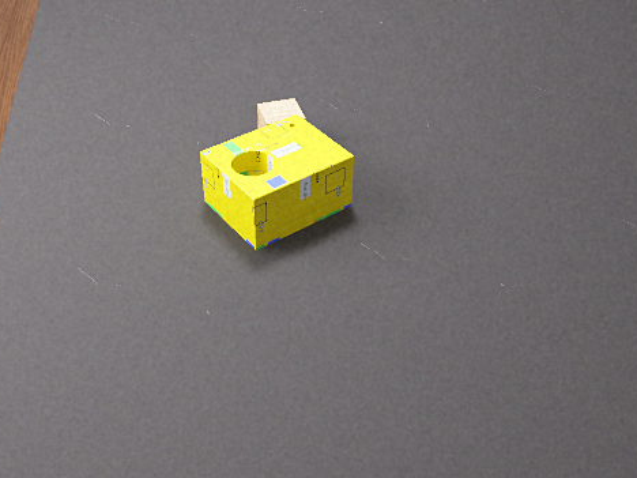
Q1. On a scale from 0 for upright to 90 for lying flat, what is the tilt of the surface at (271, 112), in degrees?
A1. Approx. 89 degrees.

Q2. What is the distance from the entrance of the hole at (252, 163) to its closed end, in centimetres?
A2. Approx. 1.9 centimeters.

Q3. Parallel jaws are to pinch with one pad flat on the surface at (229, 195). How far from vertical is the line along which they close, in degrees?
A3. Approx. 90 degrees.

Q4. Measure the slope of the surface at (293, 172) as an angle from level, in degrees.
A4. Approx. 1 degree.

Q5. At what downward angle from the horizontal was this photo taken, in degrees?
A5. Approx. 41 degrees.

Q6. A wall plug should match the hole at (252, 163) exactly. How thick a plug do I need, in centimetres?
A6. Approx. 3.5 centimeters.

